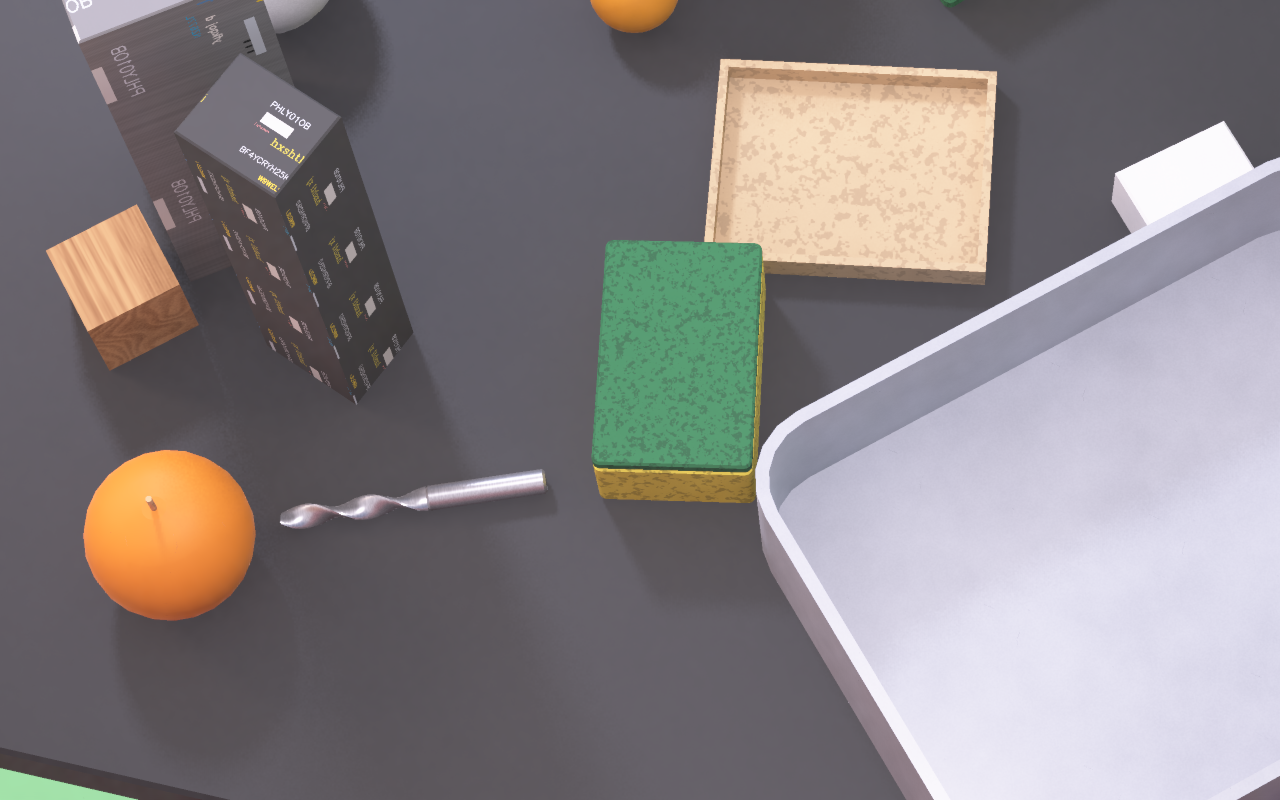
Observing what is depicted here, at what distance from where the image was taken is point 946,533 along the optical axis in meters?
1.346

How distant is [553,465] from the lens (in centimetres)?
137.2

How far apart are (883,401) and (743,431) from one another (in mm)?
56

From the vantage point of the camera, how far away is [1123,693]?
1317 millimetres

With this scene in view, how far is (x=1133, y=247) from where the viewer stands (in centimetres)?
132.2

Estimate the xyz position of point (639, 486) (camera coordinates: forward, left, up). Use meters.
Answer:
(1.348, 0.000, -0.034)

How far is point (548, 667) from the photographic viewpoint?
134.0cm

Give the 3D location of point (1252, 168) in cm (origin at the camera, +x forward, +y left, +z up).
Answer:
(136.9, -24.5, 9.3)

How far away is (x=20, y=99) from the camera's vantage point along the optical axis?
145.3cm

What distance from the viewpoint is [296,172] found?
1.211 m

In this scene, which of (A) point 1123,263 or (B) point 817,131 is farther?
(B) point 817,131

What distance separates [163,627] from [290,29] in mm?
261

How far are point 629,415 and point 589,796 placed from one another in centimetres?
14.9

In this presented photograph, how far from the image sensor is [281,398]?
1392 millimetres

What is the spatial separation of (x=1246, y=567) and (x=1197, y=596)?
0.023m

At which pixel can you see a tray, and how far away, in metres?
[854, 169], 1.409 metres
